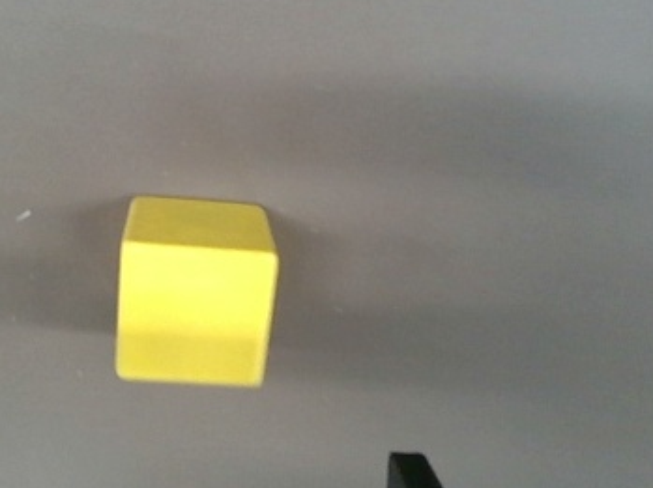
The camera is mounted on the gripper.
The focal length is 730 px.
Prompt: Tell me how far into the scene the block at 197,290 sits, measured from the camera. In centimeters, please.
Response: 22.9 centimeters

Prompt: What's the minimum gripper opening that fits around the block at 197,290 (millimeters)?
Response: 50 millimeters

